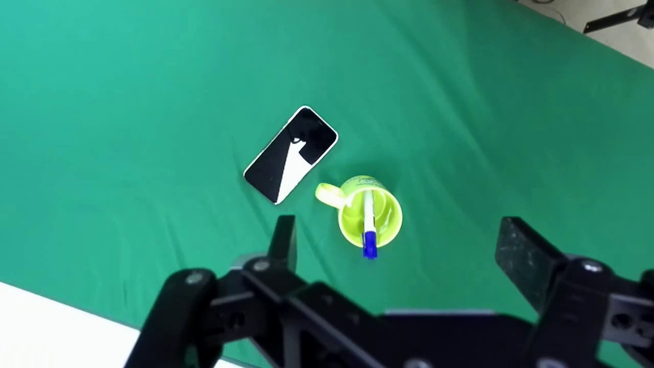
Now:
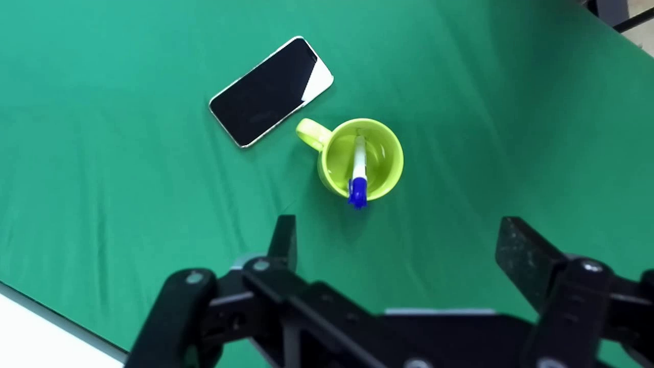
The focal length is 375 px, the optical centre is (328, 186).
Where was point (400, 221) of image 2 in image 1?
[408, 237]
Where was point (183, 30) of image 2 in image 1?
[210, 119]
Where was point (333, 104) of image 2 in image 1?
[341, 157]
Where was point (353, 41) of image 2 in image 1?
[350, 100]
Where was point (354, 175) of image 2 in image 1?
[365, 228]
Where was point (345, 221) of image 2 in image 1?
hidden
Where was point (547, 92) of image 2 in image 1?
[526, 111]
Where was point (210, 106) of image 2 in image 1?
[245, 176]
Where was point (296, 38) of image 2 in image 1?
[302, 107]
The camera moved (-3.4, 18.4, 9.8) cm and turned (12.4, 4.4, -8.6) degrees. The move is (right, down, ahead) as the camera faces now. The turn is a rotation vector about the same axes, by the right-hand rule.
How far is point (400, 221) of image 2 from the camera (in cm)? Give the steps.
In image 1: (408, 237)
Lens distortion: small
Without the rotation = (408, 237) rotated by (-12.4, -4.4, 8.6) degrees = (367, 332)
Disparity in y = 332 - 221 = 111 px
Pixels from centre = 332 - 186 = 146 px
Depth = (focal length * move down - pixels from centre * move ahead) / disparity = (375 * 18.4 - 146 * 9.8) / 111 = (6900 - 1430.8) / 111 = 5469.2 / 111 = 49.3 cm
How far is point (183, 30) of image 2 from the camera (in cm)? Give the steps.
In image 1: (210, 119)
Lens distortion: small
Without the rotation = (210, 119) rotated by (-12.4, -4.4, 8.6) degrees = (186, 181)
Disparity in y = 181 - 30 = 151 px
Pixels from centre = 181 - 186 = -5 px
Depth = (focal length * move down - pixels from centre * move ahead) / disparity = (375 * 18.4 - (-5) * 9.8) / 151 = (6900 - (-49)) / 151 = 6949 / 151 = 46.0 cm
